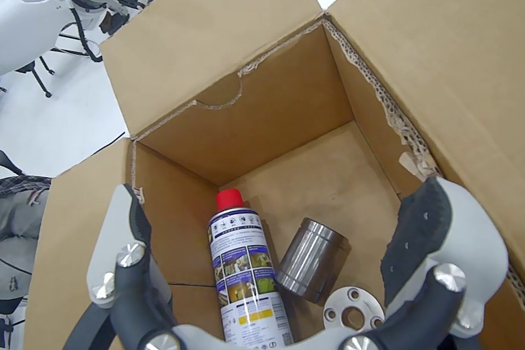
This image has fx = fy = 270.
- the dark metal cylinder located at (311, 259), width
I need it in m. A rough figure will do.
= 0.06
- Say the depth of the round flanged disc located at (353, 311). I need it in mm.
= 253
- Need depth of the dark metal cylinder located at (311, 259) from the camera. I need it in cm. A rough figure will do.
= 26
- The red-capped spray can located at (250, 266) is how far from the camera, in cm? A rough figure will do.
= 27
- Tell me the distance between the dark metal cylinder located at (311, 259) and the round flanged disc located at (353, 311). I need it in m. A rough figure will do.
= 0.07
